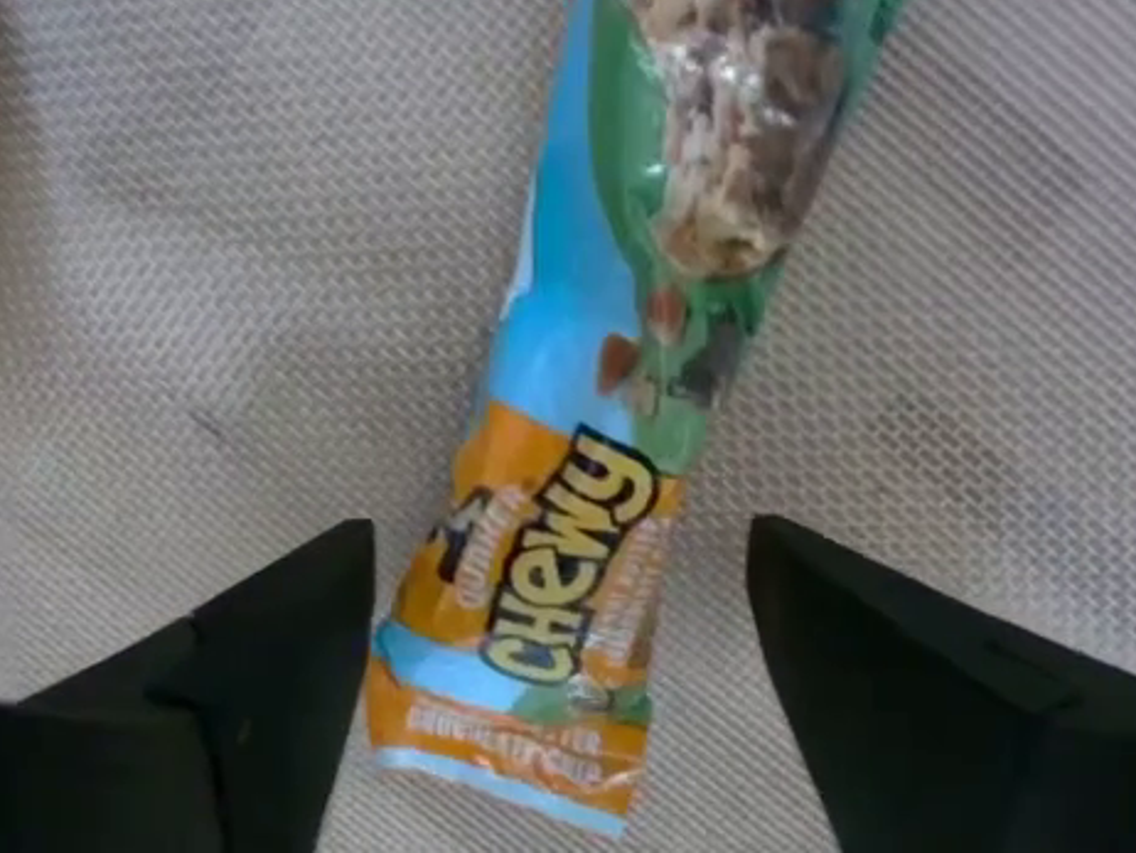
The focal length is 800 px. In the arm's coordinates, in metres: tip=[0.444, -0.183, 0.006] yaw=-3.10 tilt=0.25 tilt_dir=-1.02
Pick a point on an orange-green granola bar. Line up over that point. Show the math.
Orange-green granola bar: at (650, 436)
Going straight down, the gripper lands at: (568, 557)
Error right in the image ≈ 0.010 m
Error up in the image ≈ 0.020 m
Image right, in the arm's axes = (cos(yaw), sin(yaw)) = (cos(-3.10), sin(-3.10)) = (-0.999, -0.042)
Image up, in the arm's axes = (-sin(yaw), cos(yaw)) = (0.042, -0.999)
Move = error right × image right + error up × image up = 0.010 × (-0.999, -0.042) + 0.020 × (0.042, -0.999) = (-0.009, -0.020) m
Target = tip + move = (0.444, -0.183) + (-0.009, -0.020) = (0.435, -0.203) m
Distance to move = √((-0.009)² + (-0.020)²) = 0.022 m
Lined up to begin with (within 0.02 m)? 0.022 ≥ 0.02, so no
